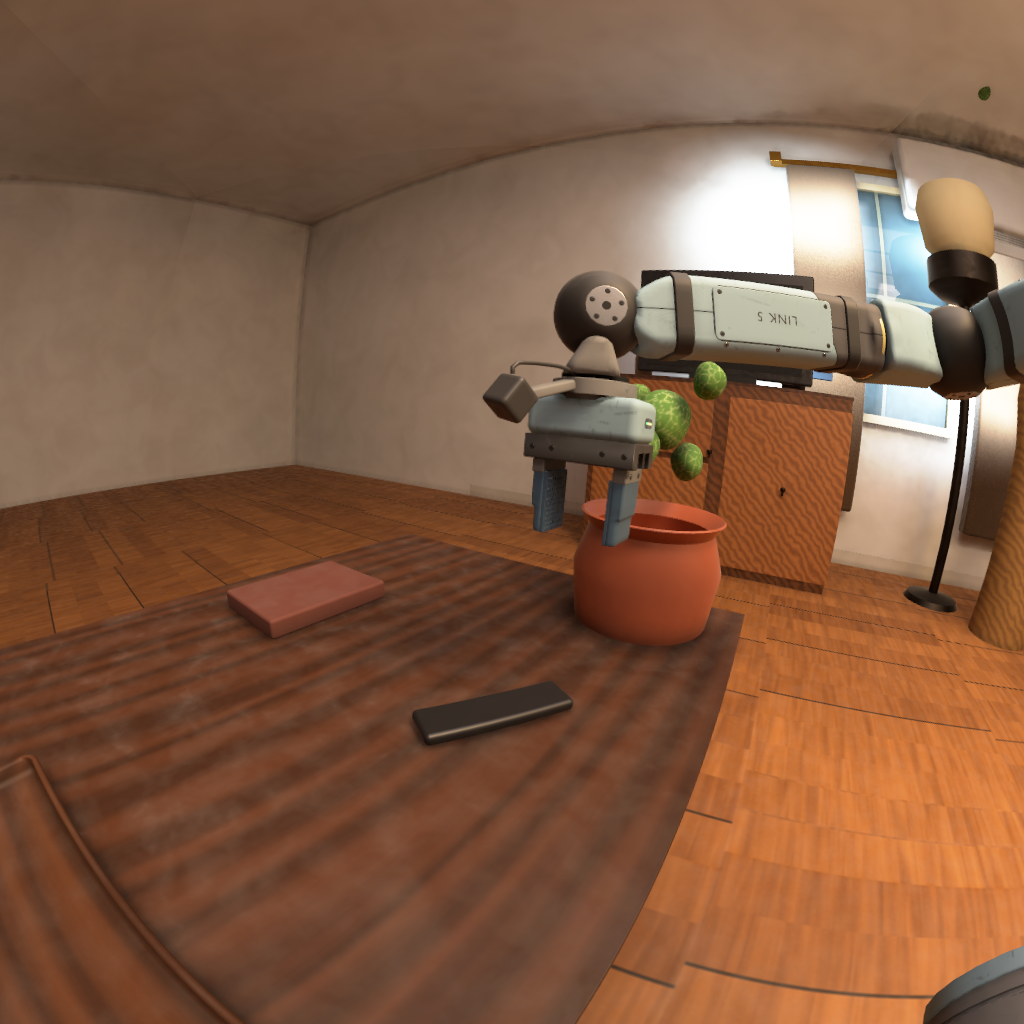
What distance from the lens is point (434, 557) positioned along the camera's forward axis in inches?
37.97

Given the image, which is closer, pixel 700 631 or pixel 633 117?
pixel 700 631

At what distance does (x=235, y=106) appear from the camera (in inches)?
78.40

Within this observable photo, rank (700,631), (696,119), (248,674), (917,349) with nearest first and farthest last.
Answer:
(917,349)
(248,674)
(700,631)
(696,119)

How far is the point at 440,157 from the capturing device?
3.204 metres

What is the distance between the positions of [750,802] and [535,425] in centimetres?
92.1

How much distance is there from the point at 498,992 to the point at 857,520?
3067 mm

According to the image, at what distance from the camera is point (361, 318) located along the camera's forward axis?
4288 millimetres

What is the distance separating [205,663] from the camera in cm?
47.9

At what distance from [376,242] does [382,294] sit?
2.041 ft

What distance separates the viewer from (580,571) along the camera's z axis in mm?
683

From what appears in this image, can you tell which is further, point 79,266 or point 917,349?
point 79,266

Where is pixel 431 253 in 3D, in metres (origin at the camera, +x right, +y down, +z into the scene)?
(-0.725, -2.327, 3.712)

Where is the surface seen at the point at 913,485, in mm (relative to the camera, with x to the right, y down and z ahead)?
(2456, -162, 2105)

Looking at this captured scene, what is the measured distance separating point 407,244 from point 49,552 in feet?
12.632

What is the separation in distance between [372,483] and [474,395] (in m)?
1.303

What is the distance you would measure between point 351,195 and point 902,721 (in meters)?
5.644

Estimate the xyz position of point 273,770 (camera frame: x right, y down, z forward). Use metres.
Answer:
(-0.215, 0.233, 0.337)

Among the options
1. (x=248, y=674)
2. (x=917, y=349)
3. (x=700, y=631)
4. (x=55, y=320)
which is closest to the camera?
(x=917, y=349)

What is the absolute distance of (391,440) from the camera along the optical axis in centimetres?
428.4

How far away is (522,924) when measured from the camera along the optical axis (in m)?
0.222

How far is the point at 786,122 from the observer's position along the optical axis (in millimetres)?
1991
